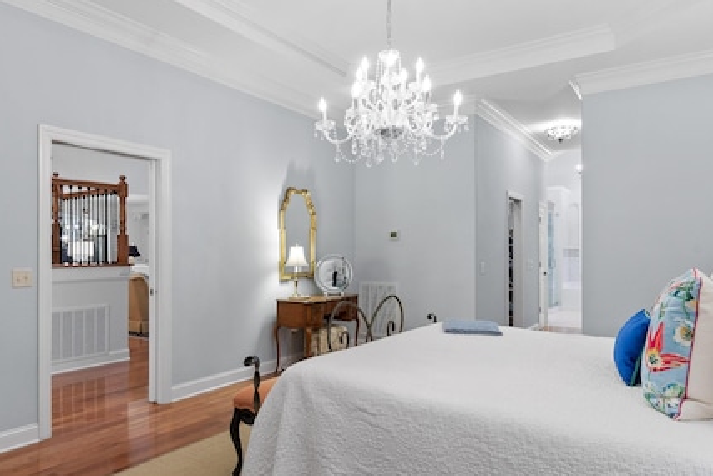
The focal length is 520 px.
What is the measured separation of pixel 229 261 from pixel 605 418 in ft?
11.4

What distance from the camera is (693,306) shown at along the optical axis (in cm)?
158

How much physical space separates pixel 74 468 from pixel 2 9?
2678 mm

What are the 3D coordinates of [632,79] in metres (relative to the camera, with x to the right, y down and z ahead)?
(2.32, -1.34, 4.81)

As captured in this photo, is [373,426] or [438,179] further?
[438,179]

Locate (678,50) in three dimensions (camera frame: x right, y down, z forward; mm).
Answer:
(2486, -1448, 4442)

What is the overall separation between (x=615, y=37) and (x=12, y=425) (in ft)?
16.5

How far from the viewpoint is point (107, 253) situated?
21.8 feet

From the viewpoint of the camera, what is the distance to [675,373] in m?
1.58

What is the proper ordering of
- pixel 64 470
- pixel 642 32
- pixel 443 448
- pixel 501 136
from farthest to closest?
pixel 501 136
pixel 642 32
pixel 64 470
pixel 443 448

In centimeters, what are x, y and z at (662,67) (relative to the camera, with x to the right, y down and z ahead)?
(249, -139, 468)

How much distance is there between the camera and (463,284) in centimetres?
557

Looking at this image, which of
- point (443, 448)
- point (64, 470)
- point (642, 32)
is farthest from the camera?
point (642, 32)

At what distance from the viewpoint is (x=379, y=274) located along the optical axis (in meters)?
6.04

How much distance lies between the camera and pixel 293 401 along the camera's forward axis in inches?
75.0

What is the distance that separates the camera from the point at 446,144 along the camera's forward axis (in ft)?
19.0

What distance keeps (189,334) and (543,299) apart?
245 inches

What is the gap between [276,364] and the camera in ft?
16.5

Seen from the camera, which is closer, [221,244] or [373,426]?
[373,426]

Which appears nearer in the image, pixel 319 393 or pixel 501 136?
pixel 319 393

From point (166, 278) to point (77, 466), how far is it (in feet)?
4.95

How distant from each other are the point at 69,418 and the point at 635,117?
5163 millimetres

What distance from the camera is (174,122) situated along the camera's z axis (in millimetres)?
3995
